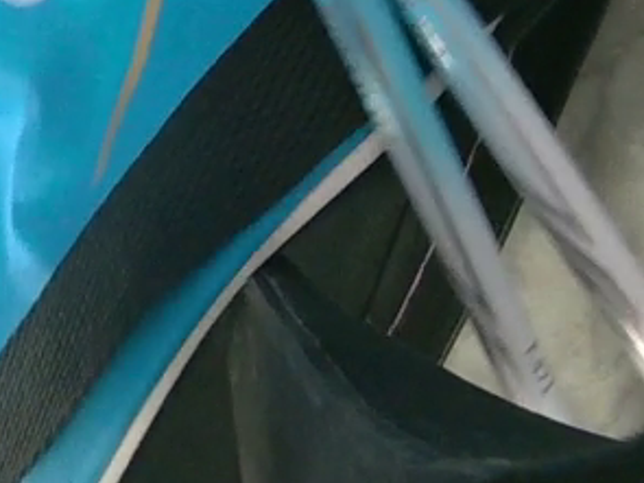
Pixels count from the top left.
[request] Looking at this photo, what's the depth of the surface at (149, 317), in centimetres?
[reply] around 13 cm
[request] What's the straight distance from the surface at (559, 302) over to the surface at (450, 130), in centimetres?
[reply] around 6 cm
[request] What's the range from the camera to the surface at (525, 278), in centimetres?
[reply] around 17 cm
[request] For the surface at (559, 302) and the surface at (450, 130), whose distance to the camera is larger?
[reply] the surface at (559, 302)
